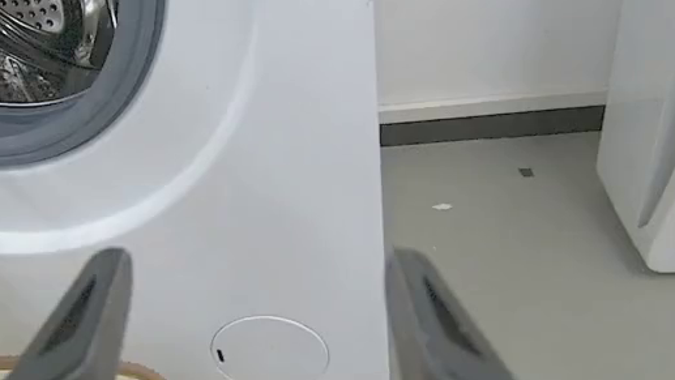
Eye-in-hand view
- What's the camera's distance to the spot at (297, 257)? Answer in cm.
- 52.8 centimetres
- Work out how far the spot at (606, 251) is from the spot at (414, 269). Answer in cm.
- 78.4 centimetres
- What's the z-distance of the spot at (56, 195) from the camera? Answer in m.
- 0.510 metres
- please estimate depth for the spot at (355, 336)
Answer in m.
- 0.579 metres
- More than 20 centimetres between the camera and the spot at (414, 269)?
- no
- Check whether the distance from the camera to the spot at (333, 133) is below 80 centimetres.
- yes
